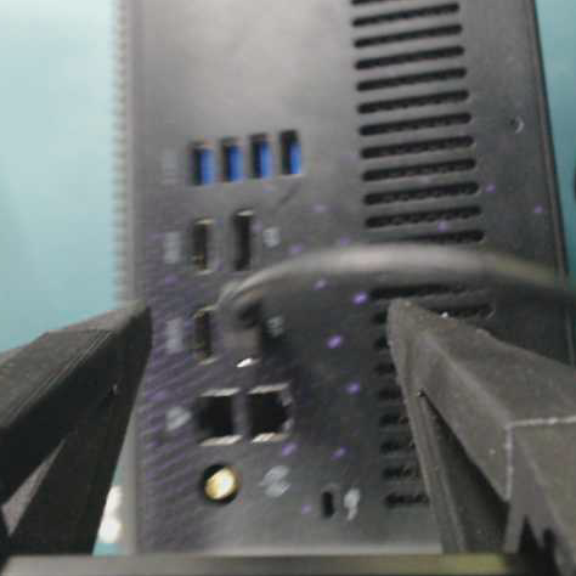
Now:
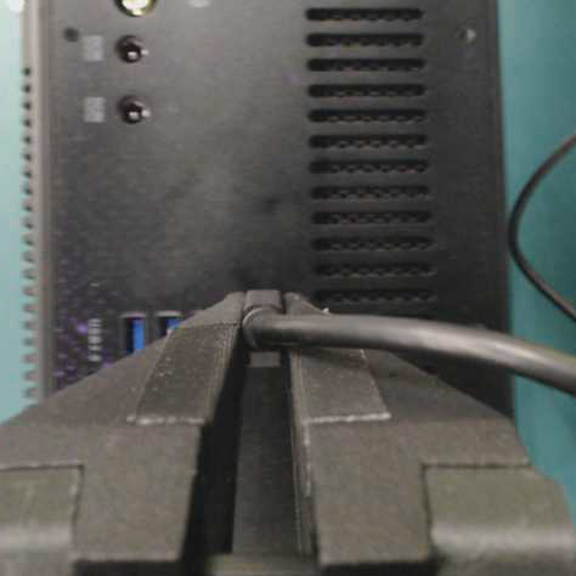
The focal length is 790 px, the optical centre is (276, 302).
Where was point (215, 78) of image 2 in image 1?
out of view
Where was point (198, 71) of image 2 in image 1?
out of view
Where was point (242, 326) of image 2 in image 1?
on the gripper
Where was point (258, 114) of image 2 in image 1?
out of view
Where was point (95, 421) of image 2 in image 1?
on the gripper
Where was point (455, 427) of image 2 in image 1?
on the gripper
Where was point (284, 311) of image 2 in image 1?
on the gripper
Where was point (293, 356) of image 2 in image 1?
on the gripper
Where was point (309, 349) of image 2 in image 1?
on the gripper
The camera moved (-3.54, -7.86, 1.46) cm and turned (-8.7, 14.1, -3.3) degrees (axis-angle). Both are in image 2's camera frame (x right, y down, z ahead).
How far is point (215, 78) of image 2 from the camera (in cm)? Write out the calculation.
In image 1: out of view, so can't triangulate
Depth by eye: about 18.8 cm
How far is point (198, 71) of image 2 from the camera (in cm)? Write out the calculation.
In image 1: out of view, so can't triangulate
Depth by eye: about 18.8 cm
